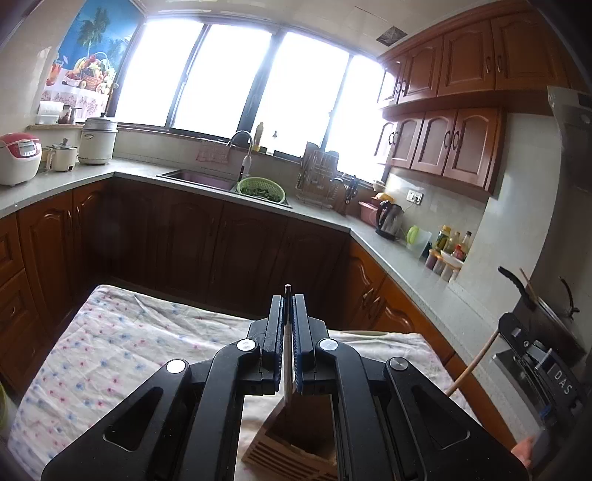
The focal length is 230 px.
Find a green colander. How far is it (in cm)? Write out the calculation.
Pixel: (251, 182)
Edges: (239, 182), (284, 193)
Apparent span = √((284 − 239)² + (193 − 182)²) = 46 px
Actual span ≈ 30.0 cm
Distance = focal length × actual span ÷ apparent span = 230 × 30.0 ÷ 46 = 150.0 cm
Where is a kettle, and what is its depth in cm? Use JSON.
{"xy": [389, 214], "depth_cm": 132.5}
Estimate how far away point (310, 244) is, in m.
1.271
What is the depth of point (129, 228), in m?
1.125
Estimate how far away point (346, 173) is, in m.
1.765
